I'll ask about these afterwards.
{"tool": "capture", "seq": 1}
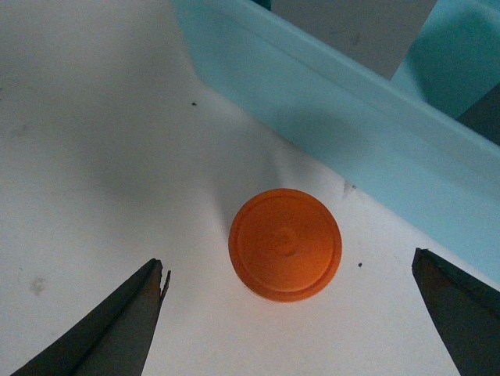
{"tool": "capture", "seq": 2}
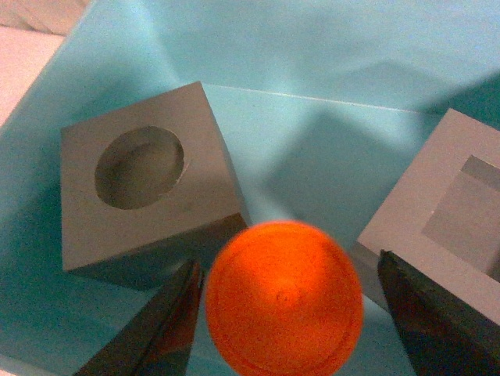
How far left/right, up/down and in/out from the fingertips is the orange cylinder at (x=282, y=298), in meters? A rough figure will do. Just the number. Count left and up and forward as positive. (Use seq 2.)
0.00, 0.00, -0.01
